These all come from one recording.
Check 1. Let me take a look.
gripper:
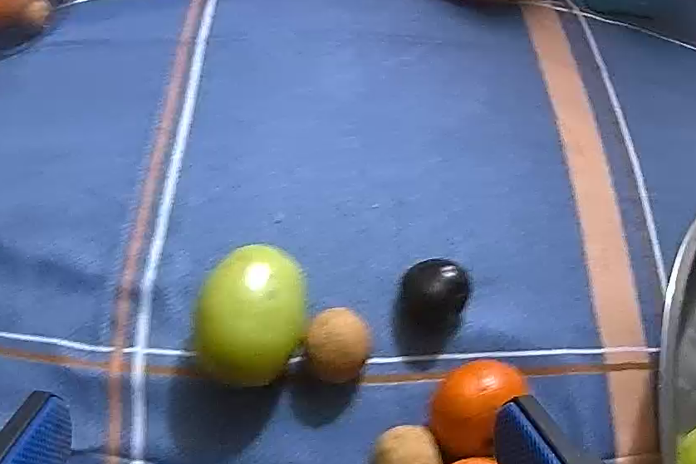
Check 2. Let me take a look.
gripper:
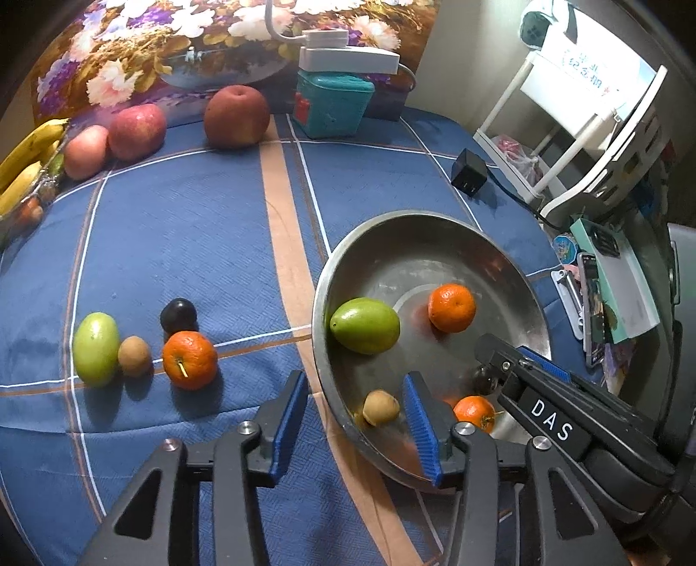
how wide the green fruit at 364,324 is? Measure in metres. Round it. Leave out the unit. 0.05
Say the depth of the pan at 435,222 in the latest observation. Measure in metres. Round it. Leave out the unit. 0.23
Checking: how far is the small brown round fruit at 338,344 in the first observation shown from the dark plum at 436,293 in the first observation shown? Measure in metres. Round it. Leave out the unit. 0.04
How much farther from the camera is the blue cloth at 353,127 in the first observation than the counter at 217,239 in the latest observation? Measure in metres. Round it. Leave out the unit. 0.04
